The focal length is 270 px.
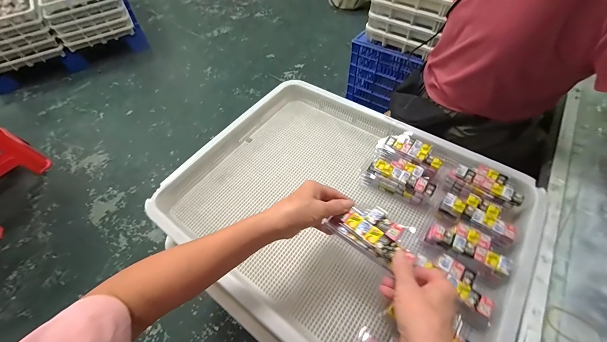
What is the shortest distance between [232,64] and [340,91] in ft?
2.739

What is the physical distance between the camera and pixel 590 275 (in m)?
0.436

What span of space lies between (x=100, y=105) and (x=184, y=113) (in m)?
0.606

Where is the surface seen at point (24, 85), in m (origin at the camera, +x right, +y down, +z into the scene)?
(-2.104, -0.642, 2.036)

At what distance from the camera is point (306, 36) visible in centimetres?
219.0

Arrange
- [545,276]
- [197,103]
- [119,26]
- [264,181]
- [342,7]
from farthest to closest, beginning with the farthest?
[342,7]
[119,26]
[197,103]
[264,181]
[545,276]

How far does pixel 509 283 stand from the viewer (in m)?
0.416

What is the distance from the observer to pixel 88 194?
4.662 ft

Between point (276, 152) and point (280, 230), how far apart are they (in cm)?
36.5

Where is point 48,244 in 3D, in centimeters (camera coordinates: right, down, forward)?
(-120.2, 34.4, 127.3)

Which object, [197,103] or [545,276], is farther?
[197,103]

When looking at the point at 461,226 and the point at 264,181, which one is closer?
the point at 461,226

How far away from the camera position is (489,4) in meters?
0.515

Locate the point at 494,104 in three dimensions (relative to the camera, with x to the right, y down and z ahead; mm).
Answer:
(418, -145, 590)

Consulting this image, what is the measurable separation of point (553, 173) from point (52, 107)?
2.655 m

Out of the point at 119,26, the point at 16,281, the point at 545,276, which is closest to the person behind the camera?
the point at 545,276

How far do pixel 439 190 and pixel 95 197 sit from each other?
1.607 m

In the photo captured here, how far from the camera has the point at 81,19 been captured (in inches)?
72.18

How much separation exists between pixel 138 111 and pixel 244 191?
153.3 cm

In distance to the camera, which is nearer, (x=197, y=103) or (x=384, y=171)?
(x=384, y=171)

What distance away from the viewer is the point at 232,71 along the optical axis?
1974 mm

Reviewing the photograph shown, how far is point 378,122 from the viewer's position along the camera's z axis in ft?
2.168

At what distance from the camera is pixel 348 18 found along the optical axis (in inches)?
92.49
